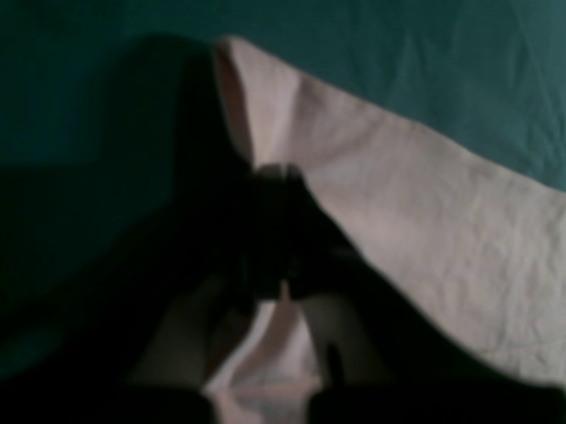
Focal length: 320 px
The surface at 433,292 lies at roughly 18 cm from the camera.
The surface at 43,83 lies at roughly 9 cm from the camera.
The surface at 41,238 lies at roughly 9 cm from the camera.
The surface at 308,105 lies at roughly 13 cm from the camera.
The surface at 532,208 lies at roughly 23 cm from the camera.
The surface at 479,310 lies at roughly 20 cm from the camera.
